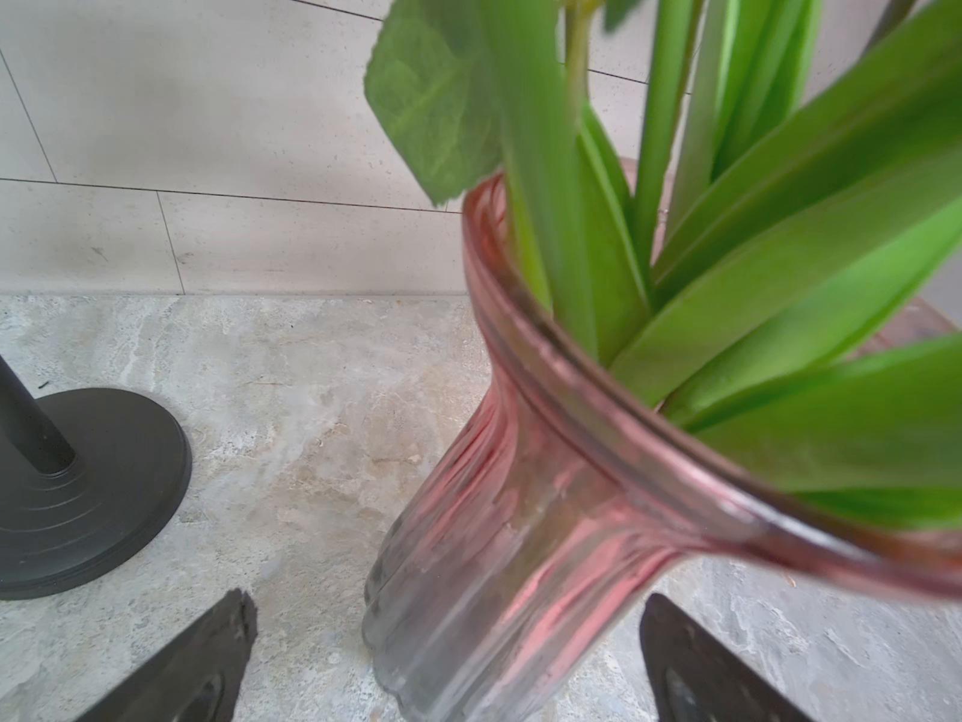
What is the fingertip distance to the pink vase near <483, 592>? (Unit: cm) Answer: 3.3 cm
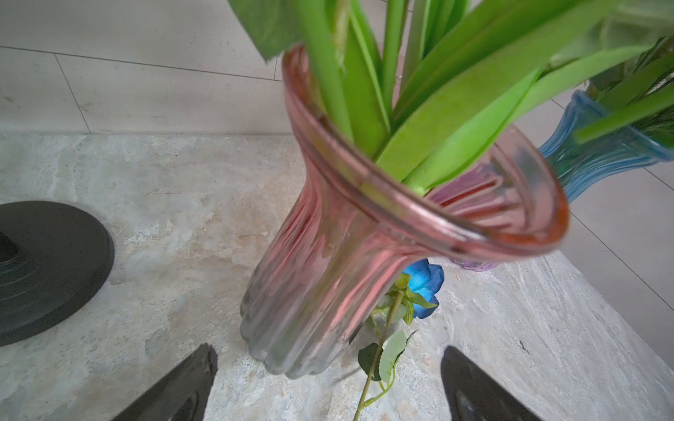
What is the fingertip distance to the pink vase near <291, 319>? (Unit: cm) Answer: 5.5 cm
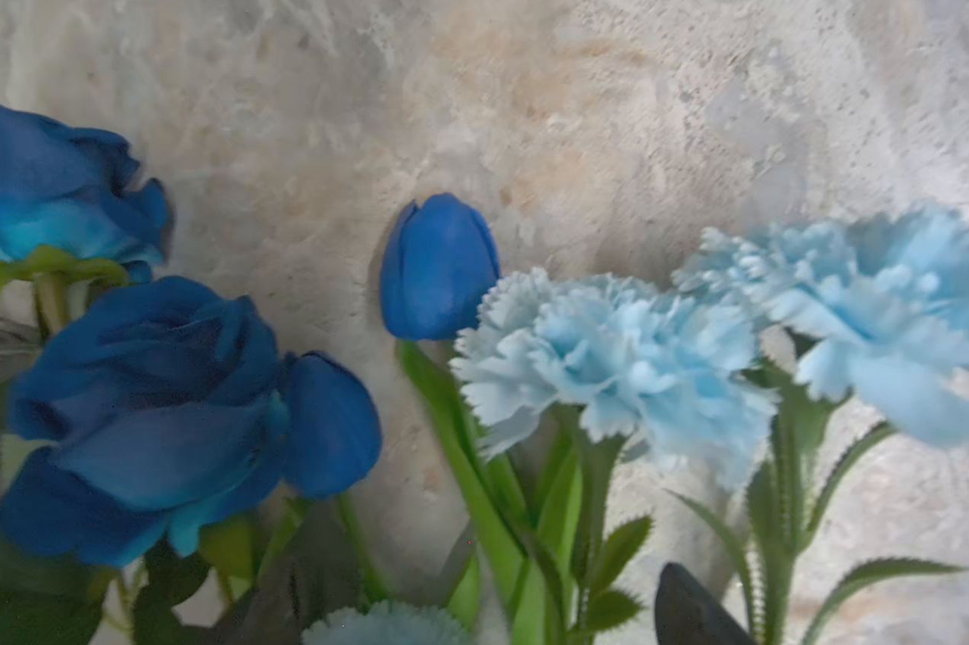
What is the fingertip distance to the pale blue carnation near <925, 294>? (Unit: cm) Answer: 9.2 cm
